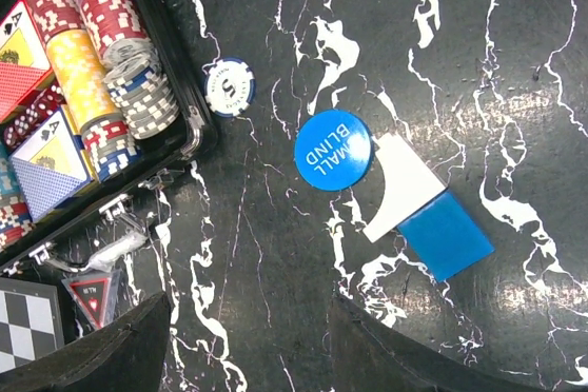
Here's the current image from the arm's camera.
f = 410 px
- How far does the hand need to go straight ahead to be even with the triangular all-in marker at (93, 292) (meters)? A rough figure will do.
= 0.13
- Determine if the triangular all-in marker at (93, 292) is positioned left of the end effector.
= yep
